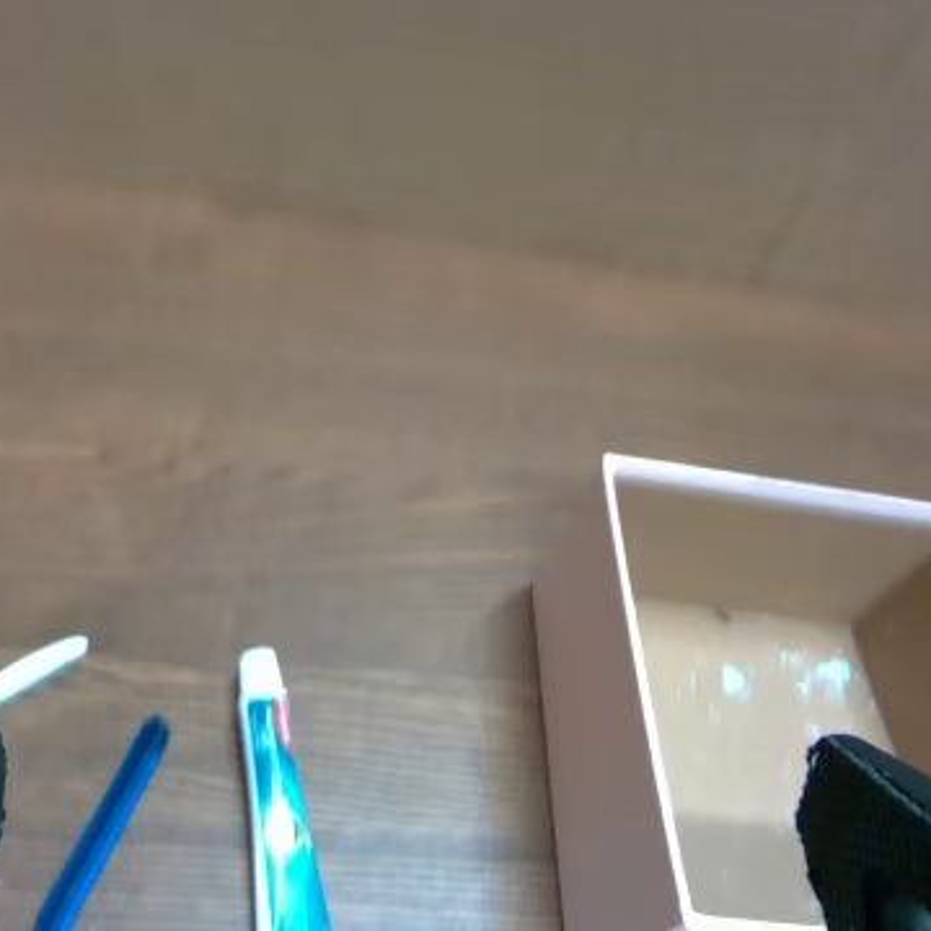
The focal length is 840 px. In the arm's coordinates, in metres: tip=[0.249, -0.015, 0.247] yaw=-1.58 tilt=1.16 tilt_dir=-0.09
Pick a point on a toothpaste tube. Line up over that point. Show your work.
Toothpaste tube: pixel (288, 890)
Spot straight below the gripper: below the image
Error right in the image ≈ 0.010 m
Error up in the image ≈ 0.043 m
Image right, in the arm's axes = (cos(yaw), sin(yaw)) = (cos(-1.58), sin(-1.58)) = (-0.009, -1.000)
Image up, in the arm's axes = (-sin(yaw), cos(yaw)) = (1.000, -0.009)
Move = error right × image right + error up × image up = 0.010 × (-0.009, -1.000) + 0.043 × (1.000, -0.009) = (0.043, -0.010) m
Goal = tip + move = (0.249, -0.015) + (0.043, -0.010) = (0.292, -0.025) m
Distance to move = √(0.043² + (-0.010)²) = 0.044 m
Already lined up (within 0.02 m)? 0.044 ≥ 0.02, so no
